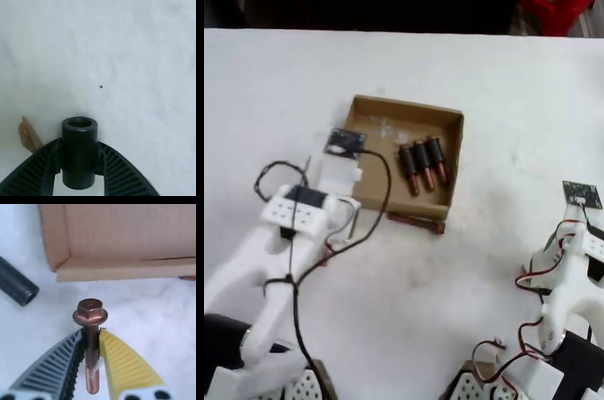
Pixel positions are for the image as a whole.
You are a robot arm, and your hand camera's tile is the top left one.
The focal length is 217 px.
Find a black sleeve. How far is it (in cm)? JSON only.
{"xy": [79, 152], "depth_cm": 10.7}
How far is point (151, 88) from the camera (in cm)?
10.5
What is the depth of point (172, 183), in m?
0.128
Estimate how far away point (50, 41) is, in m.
0.098
